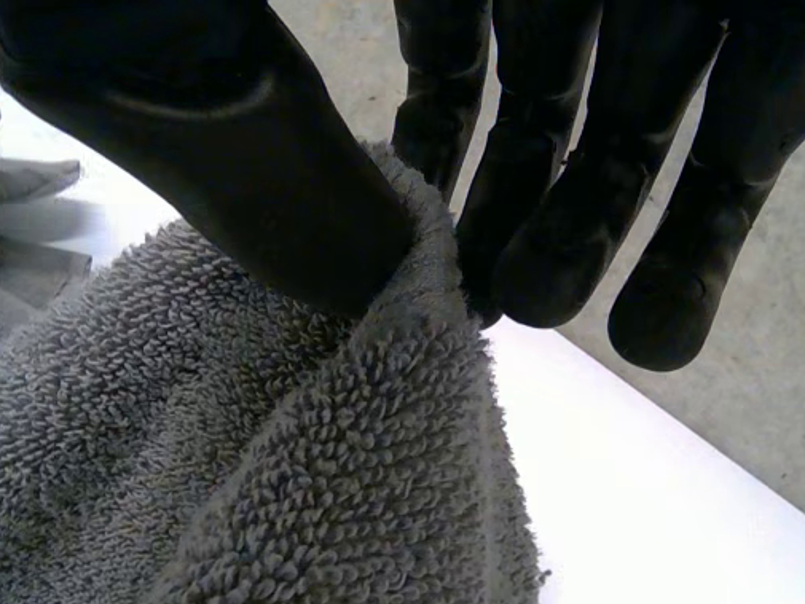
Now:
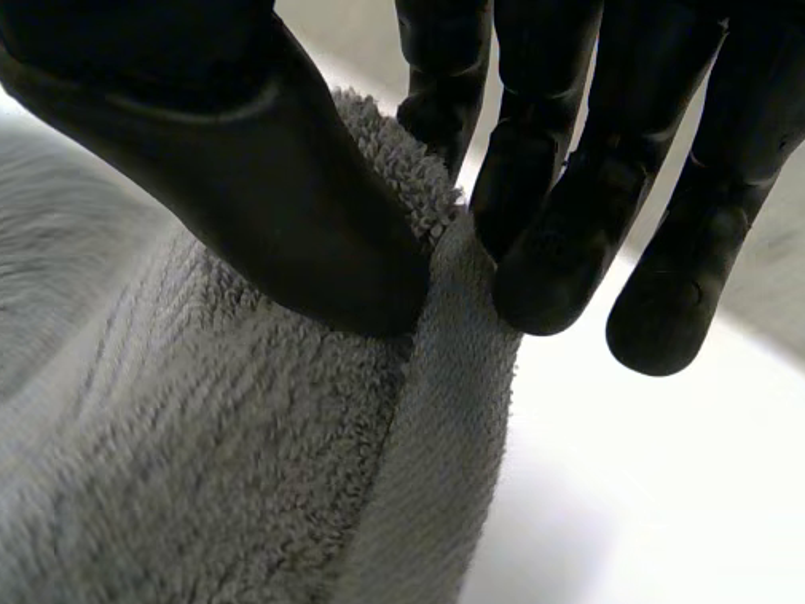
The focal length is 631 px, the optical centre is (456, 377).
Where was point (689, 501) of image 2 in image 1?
[578, 532]
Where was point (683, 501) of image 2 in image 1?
[573, 532]
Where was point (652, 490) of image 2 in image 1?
[549, 523]
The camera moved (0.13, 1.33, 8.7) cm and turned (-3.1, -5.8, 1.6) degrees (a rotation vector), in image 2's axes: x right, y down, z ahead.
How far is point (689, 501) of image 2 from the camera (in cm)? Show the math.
Match in image 1: (578, 532)
Lens distortion: small
Corrected for the turn = (578, 532) rotated by (3.1, 5.8, -1.6) degrees = (648, 495)
Parallax in x = 648 - 689 = -41 px
Pixels from centre = 648 - 456 = 192 px
Depth = (focal length × move right - pixels from centre × move ahead) / parallax = (631 × 0.13 - 192 × 8.7) / (-41) = (82.03 - 1670.4) / (-41) = -1588.37 / (-41) = 38.7 cm
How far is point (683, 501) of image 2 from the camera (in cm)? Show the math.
Match in image 1: (573, 532)
Lens distortion: small
Corrected for the turn = (573, 532) rotated by (3.1, 5.8, -1.6) degrees = (643, 495)
Parallax in x = 643 - 683 = -40 px
Pixels from centre = 643 - 456 = 187 px
Depth = (focal length × move right - pixels from centre × move ahead) / parallax = (631 × 0.13 - 187 × 8.7) / (-40) = (82.03 - 1626.9) / (-40) = -1544.87 / (-40) = 38.6 cm
